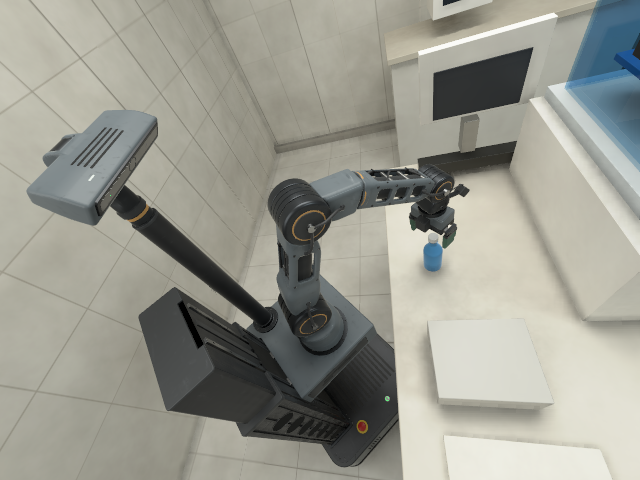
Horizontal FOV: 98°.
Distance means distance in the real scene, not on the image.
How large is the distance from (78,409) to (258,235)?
1.56 meters

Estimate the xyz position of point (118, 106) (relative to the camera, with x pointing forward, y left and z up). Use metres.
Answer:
(1.352, 0.987, 0.654)

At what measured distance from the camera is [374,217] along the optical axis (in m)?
2.14

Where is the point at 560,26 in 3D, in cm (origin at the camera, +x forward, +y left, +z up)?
(150.7, -131.3, 116.5)

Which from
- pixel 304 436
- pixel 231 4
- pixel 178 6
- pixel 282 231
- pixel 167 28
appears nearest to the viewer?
pixel 282 231

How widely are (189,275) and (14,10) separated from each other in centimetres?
128.7

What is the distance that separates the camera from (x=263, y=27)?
2.20m

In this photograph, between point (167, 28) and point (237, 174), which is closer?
point (167, 28)

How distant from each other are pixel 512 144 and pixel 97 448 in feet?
6.60

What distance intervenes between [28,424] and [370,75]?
290.2 cm

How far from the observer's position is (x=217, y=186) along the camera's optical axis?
202.9cm

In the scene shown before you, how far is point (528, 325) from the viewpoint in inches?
29.17

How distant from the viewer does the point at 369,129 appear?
2774 mm

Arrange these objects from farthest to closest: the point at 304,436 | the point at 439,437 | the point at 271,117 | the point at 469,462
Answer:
the point at 271,117
the point at 304,436
the point at 439,437
the point at 469,462

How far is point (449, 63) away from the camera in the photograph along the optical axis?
818 mm

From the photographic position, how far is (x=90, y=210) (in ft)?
1.16

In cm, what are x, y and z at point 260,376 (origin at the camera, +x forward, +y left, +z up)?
(62.2, 13.4, -30.8)

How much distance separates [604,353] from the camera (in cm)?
66.1

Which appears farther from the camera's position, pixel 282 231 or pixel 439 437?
pixel 439 437

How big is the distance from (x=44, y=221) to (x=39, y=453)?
0.80 meters

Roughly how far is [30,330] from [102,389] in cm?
37.9

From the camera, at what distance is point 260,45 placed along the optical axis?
229.9cm

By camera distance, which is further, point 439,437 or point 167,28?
point 167,28
